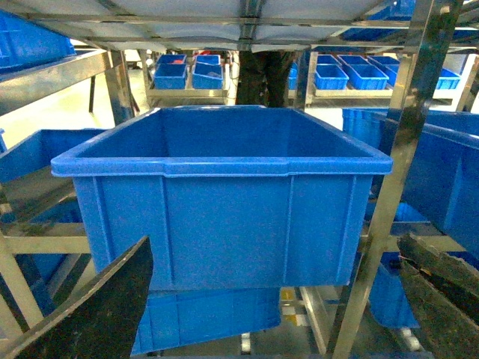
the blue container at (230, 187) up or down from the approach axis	Down
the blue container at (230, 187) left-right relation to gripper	Left
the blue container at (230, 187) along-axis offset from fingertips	19.0 centimeters
